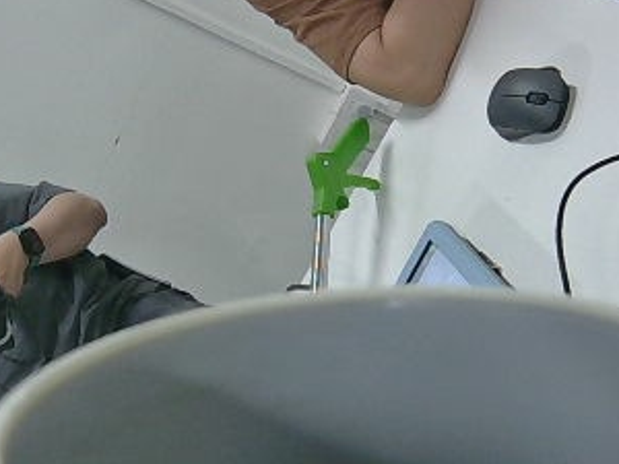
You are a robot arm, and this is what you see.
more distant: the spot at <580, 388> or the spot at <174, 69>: The spot at <174, 69>.
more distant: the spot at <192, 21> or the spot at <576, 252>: The spot at <192, 21>.
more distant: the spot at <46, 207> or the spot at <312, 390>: The spot at <46, 207>.
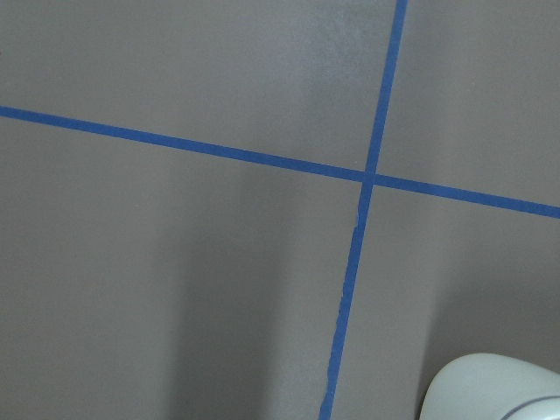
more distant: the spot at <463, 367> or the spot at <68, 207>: The spot at <68, 207>.
